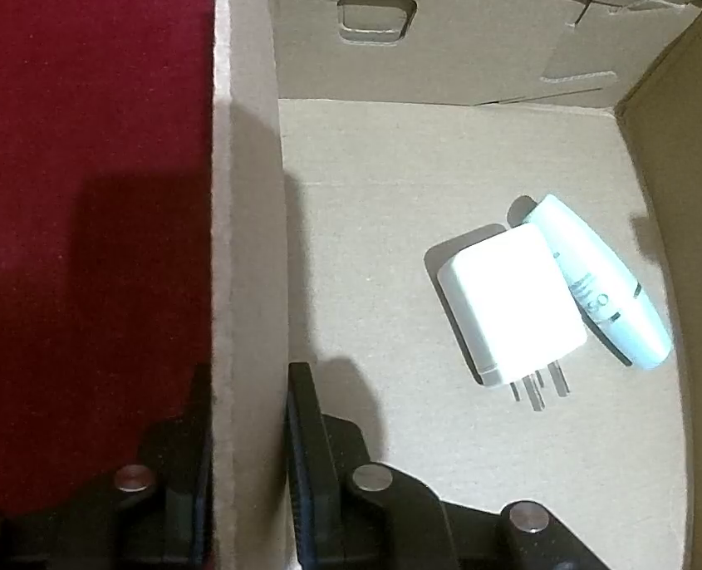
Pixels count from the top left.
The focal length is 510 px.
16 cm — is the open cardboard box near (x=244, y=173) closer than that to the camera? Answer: yes
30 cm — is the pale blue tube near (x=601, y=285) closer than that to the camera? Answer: yes
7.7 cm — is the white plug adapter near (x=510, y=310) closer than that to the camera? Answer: no
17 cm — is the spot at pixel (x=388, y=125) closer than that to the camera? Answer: no
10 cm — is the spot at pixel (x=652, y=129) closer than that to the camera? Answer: no
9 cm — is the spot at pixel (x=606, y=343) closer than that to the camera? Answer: no
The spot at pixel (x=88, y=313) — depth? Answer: 17.9 cm
